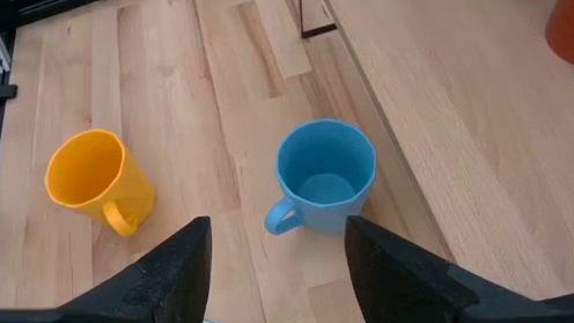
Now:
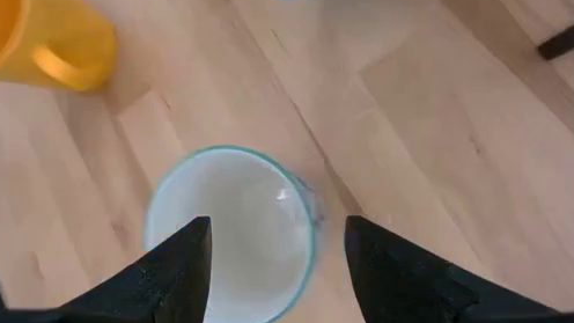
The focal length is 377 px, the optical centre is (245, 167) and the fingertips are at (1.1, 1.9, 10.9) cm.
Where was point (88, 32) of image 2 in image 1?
[139, 198]
